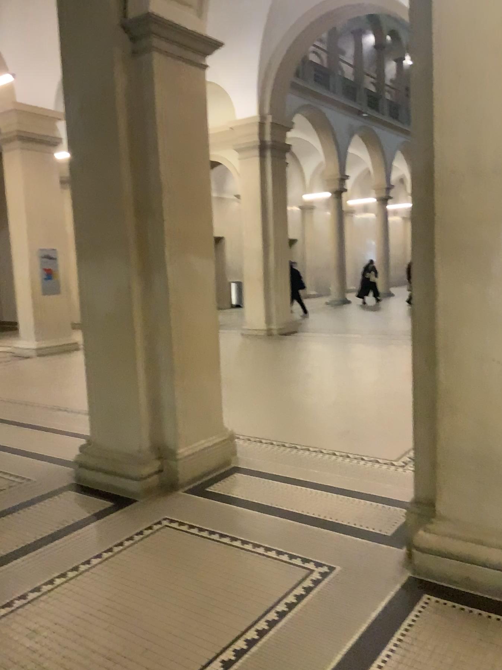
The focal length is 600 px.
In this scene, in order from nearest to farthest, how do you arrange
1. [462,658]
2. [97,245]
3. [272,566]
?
[462,658] → [272,566] → [97,245]

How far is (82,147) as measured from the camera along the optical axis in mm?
4170

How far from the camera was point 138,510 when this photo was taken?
3882 millimetres

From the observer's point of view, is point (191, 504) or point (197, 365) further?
point (197, 365)

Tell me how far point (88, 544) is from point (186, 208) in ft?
7.50

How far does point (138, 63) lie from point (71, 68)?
552 mm

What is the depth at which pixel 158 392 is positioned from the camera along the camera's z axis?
4211mm

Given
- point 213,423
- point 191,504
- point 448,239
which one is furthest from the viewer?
point 213,423

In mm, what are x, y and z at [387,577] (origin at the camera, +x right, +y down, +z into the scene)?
(678, 1206, 2971)

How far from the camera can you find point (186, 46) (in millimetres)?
4048

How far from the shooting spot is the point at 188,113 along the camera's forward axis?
4139 millimetres

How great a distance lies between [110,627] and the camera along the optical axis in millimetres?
2631

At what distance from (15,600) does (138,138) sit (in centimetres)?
288

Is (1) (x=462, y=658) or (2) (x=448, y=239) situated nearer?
(1) (x=462, y=658)

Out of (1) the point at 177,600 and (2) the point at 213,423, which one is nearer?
(1) the point at 177,600

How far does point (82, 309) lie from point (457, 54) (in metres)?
2.99

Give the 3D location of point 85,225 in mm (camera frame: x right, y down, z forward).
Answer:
(-1191, -789, 4282)

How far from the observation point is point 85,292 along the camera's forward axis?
441 centimetres

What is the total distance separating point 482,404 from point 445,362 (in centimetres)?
28

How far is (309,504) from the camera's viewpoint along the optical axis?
3899mm

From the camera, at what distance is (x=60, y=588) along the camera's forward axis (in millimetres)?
2966

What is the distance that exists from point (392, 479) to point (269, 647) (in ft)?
6.74

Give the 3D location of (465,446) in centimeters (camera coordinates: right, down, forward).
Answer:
(103, 53, 286)
